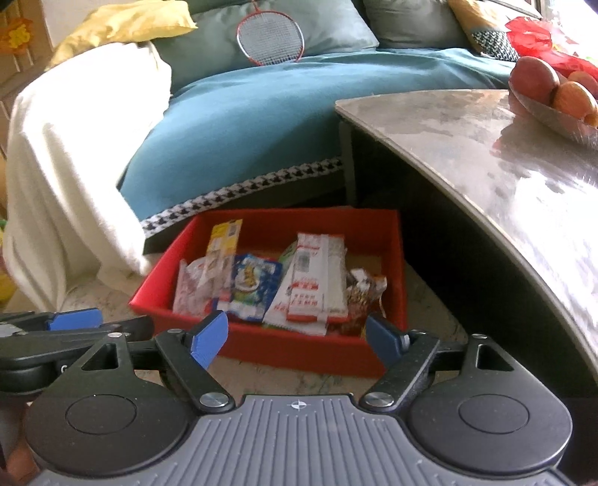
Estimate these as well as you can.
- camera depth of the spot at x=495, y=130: 10.1 in.
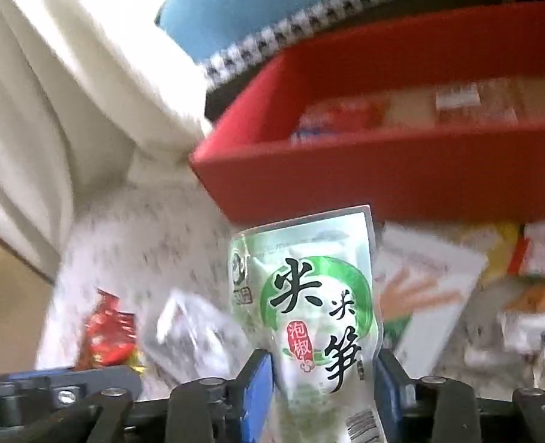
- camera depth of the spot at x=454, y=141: 8.2 in.
